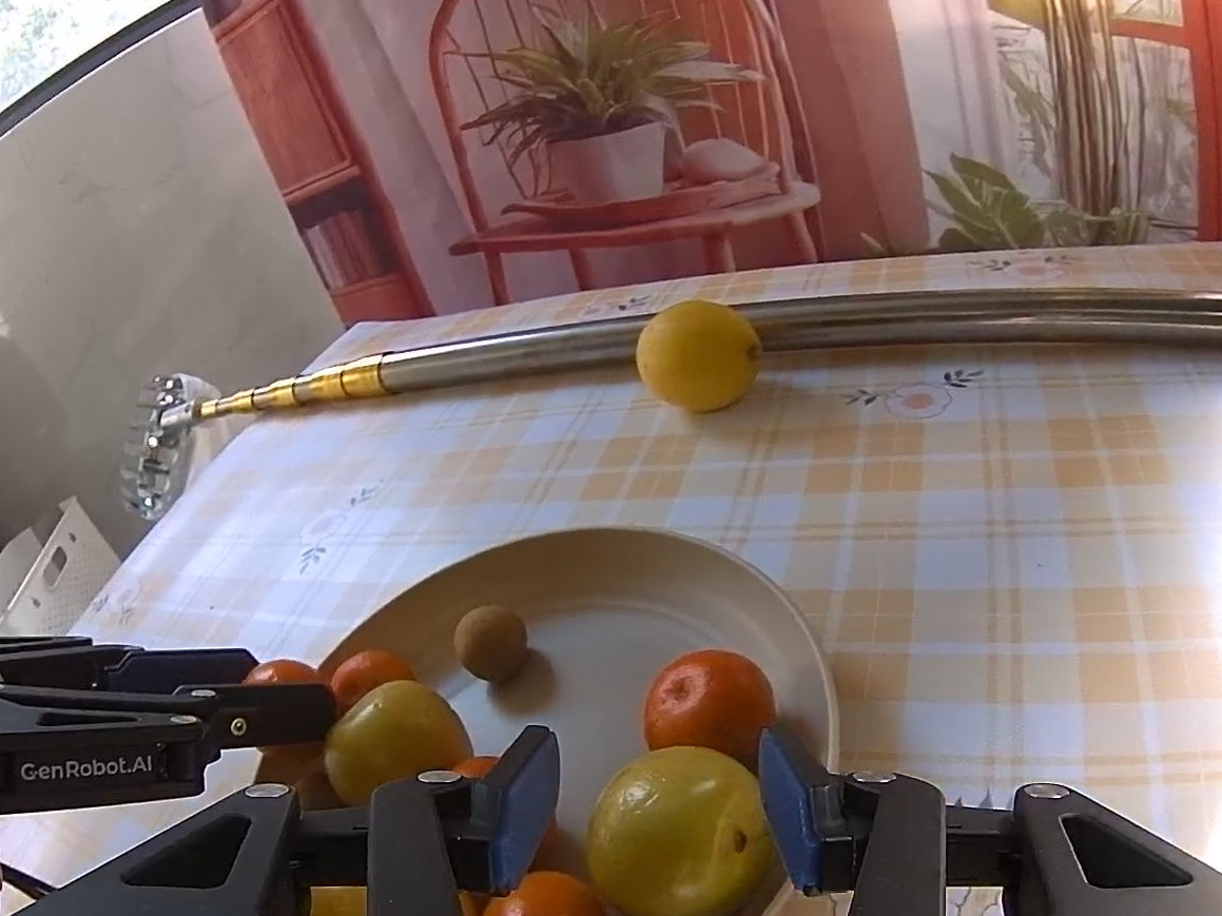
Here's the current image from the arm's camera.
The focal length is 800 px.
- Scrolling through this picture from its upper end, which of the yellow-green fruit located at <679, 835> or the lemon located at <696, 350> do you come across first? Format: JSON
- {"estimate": "the lemon"}
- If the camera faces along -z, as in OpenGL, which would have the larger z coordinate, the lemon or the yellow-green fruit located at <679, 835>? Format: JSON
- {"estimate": "the yellow-green fruit"}
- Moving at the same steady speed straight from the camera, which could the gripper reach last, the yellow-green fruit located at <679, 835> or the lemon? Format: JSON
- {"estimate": "the lemon"}
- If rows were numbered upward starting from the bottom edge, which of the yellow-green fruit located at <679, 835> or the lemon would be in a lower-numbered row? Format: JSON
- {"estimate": "the yellow-green fruit"}
